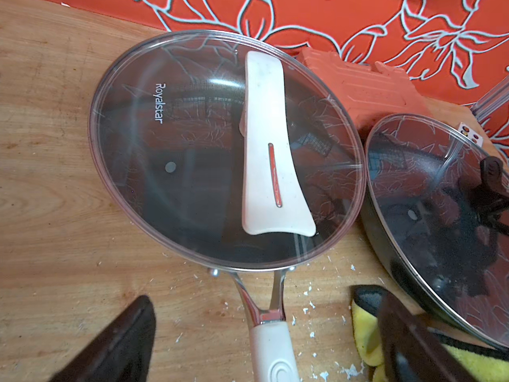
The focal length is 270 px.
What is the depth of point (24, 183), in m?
0.28
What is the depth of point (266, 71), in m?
0.27
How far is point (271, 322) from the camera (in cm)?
20.1
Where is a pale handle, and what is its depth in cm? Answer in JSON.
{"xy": [274, 364], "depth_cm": 18.3}
